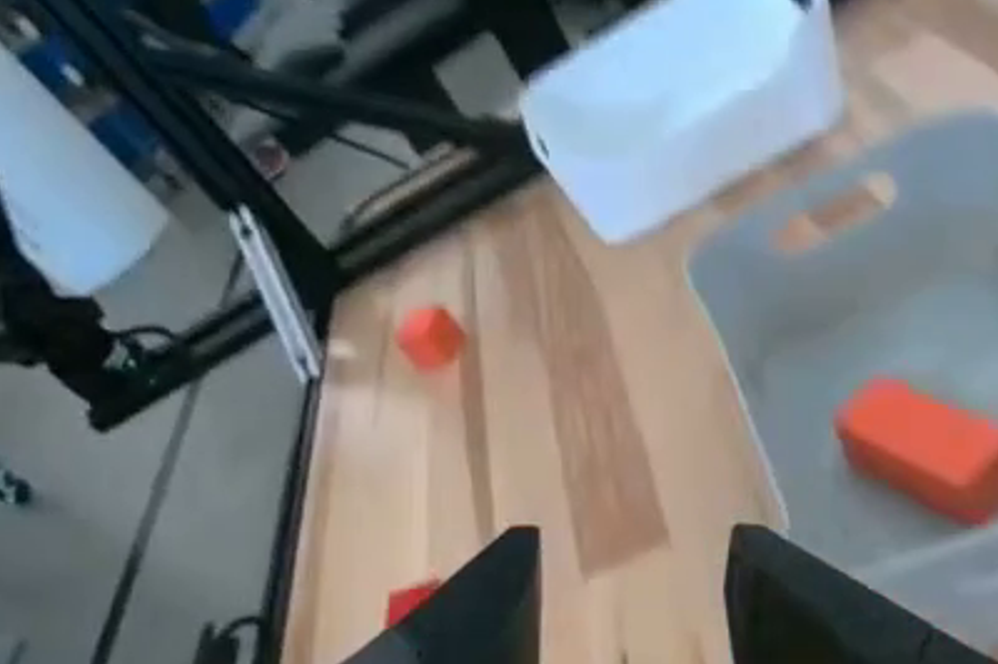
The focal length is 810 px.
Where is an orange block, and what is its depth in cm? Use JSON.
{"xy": [924, 445], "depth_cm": 29.4}
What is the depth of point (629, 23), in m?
0.569
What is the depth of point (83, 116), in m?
3.766
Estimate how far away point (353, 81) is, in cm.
96.8
